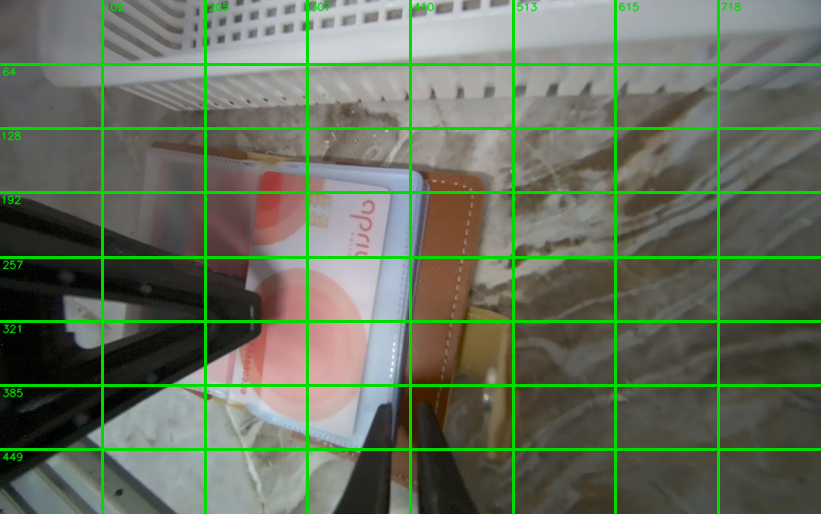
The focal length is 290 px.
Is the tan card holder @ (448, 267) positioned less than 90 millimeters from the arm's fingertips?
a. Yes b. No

a. Yes

